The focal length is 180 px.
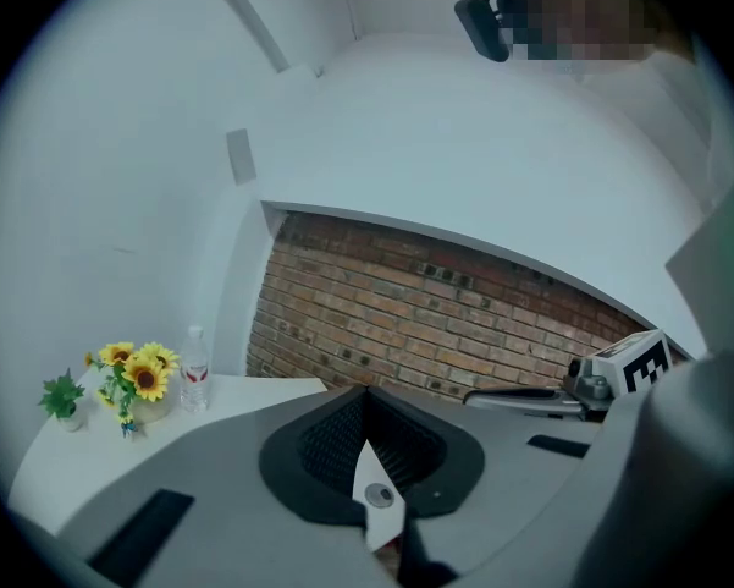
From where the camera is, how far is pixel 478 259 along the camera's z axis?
644 mm

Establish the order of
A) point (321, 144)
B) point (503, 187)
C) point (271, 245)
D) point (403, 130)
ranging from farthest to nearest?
point (271, 245) > point (321, 144) > point (403, 130) > point (503, 187)

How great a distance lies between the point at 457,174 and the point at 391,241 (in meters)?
0.347

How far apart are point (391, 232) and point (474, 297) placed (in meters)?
0.413

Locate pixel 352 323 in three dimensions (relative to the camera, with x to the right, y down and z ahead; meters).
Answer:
(-0.059, 0.117, 0.729)

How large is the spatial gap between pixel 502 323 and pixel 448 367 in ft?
0.882

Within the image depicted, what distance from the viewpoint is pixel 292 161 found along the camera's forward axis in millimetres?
669

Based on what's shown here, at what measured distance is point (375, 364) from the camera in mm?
696

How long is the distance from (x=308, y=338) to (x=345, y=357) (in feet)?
0.595

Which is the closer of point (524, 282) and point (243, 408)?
point (243, 408)

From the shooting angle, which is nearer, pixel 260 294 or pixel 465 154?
pixel 465 154

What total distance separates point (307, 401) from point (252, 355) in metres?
0.962

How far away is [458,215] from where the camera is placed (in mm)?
523

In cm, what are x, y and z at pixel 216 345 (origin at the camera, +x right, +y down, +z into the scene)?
(-66.2, 22.6, 66.8)

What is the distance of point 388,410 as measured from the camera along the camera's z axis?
8.5cm

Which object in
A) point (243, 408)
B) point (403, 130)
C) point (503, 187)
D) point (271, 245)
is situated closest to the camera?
point (243, 408)

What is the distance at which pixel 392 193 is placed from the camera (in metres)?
0.573

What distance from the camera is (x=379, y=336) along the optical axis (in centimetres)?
70.2

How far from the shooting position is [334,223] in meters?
0.779

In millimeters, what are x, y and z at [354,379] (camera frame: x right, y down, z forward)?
(-50, 348, 709)

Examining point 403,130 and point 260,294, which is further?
point 260,294

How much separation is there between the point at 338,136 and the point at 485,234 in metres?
0.696

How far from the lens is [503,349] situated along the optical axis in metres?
0.598
